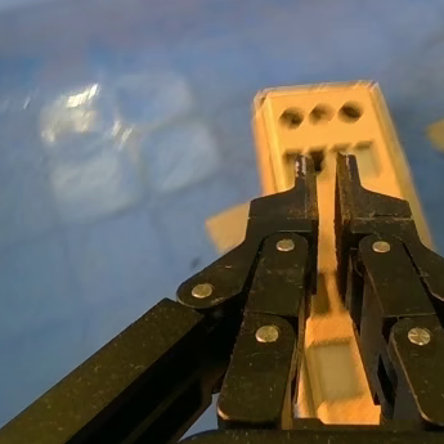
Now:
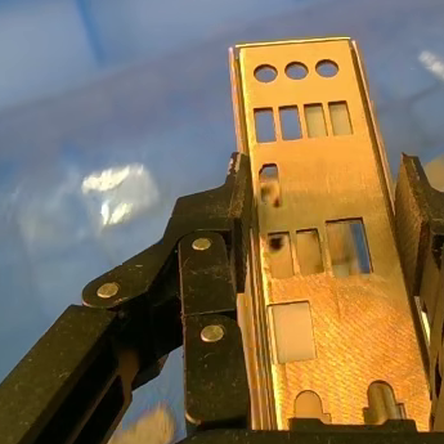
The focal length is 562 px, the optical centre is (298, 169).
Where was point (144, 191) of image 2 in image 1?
[179, 104]
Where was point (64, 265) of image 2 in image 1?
[86, 172]
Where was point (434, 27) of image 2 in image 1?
out of view
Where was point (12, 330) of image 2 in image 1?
[25, 235]
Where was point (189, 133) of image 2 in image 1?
[230, 44]
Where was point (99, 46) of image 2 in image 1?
out of view
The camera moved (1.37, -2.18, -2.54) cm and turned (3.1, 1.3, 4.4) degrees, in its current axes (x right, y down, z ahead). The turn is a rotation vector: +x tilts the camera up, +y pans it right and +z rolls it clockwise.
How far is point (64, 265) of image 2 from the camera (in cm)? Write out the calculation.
In image 1: (86, 172)
Lens distortion: small
Without the rotation = (86, 172) rotated by (-3.1, -1.3, -4.4) degrees = (73, 220)
Parallax in y = 220 - 265 = -45 px
Pixels from centre = 220 - 169 = 51 px
Depth = (focal length * move down - pixels from centre * move ahead) / parallax = (562 * (-2.18) - 51 * (-2.54)) / (-45) = (-1225.16 - (-129.54)) / (-45) = -1095.62 / (-45) = 24.3 cm
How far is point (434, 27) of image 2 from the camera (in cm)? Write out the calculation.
In image 1: out of view, so can't triangulate
Estimated depth ≈ 32.7 cm
